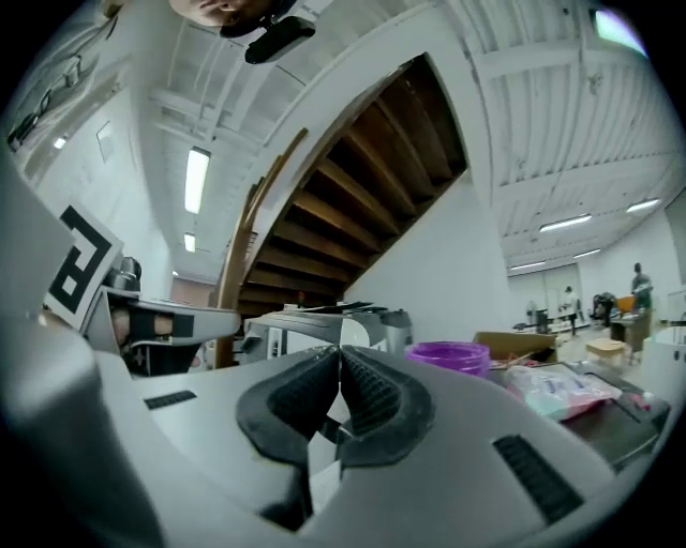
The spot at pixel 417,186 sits 140 centimetres from the camera.
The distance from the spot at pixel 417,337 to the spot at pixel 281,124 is 222 centimetres.
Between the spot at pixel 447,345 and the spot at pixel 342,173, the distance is 116 centimetres.
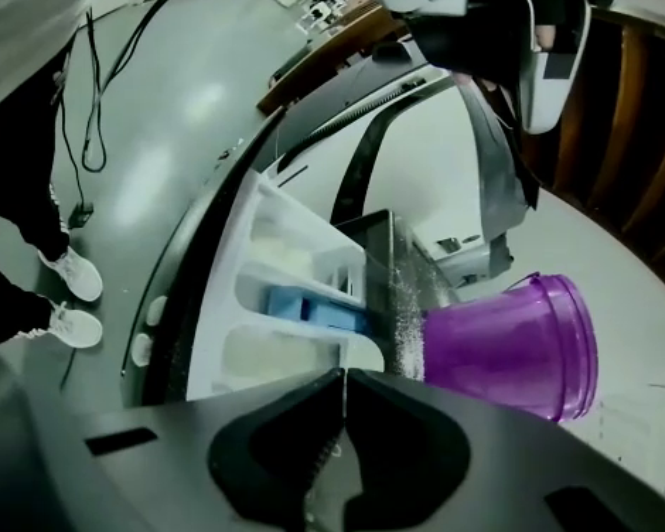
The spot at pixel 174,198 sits 85 centimetres from the camera.
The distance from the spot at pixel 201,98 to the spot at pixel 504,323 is 170 centimetres.
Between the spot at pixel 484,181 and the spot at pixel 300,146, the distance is 50 centimetres.
